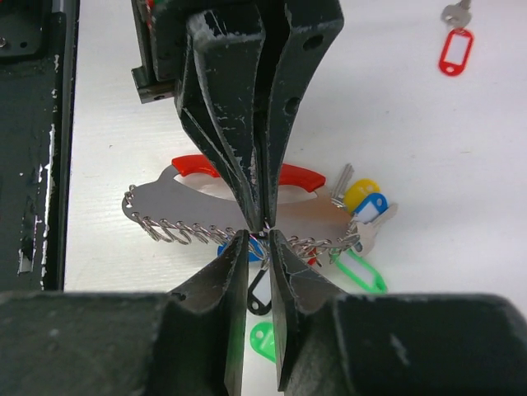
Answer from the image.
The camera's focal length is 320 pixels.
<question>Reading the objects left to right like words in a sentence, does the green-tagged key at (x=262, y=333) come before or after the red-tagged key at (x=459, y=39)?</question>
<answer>Before</answer>
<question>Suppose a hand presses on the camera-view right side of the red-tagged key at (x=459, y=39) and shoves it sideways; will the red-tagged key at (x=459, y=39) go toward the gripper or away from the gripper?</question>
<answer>Toward the gripper</answer>
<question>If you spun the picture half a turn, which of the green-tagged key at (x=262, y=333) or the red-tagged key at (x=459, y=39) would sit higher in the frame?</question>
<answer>The green-tagged key</answer>
